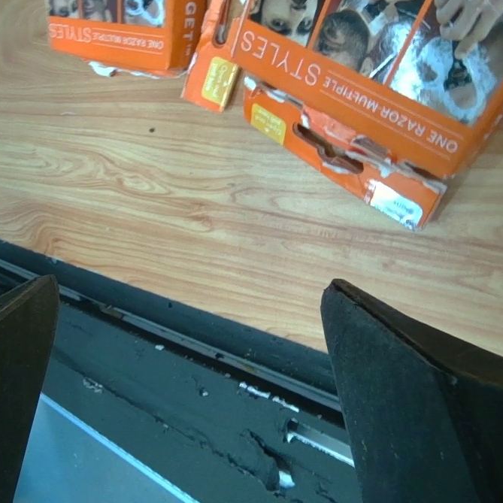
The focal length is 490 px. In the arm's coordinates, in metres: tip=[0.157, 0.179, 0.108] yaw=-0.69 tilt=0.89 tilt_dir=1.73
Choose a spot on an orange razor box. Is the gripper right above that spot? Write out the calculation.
Orange razor box: at (407, 45)
Spot straight below the gripper: (337, 213)
Error right in the picture ≈ 0.031 m
Error up in the picture ≈ 0.069 m
Picture right, in the arm's axes = (cos(yaw), sin(yaw)) = (cos(-0.69), sin(-0.69)) = (0.771, -0.637)
Picture up, in the arm's axes = (-sin(yaw), cos(yaw)) = (0.637, 0.771)
Move = error right × picture right + error up × picture up = 0.031 × (0.771, -0.637) + 0.069 × (0.637, 0.771) = (0.068, 0.033) m
Goal = tip + move = (0.157, 0.179) + (0.068, 0.033) = (0.225, 0.212) m
Distance to move = √(0.068² + 0.033²) = 0.076 m
Lined up (within 0.02 m)? 0.076 ≥ 0.02, so no
